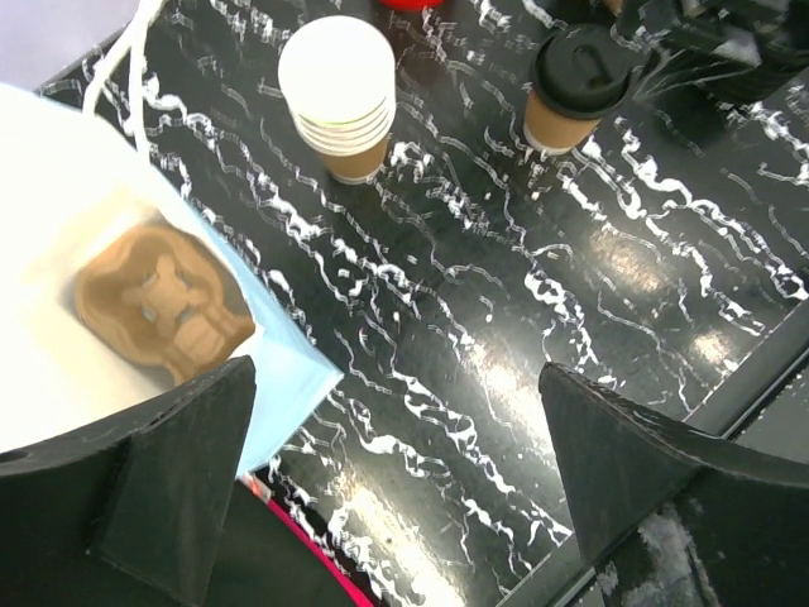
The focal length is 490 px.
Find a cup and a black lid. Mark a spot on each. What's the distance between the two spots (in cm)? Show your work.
Cup: pixel (338, 63), depth: about 37.5 cm
Black lid: pixel (583, 70), depth: about 41.7 cm
Offset in the image plane: about 20.4 cm
Depth offset = 41.7 - 37.5 = 4.2 cm
Total distance = sqrt(offset in the image plane^2 + depth offset^2) = sqrt(20.4^2 + 4.2^2) = 20.8 cm
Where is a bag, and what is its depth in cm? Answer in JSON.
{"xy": [85, 202], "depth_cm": 35.2}
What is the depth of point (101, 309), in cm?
40.8
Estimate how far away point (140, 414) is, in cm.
9.7
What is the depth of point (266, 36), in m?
0.540
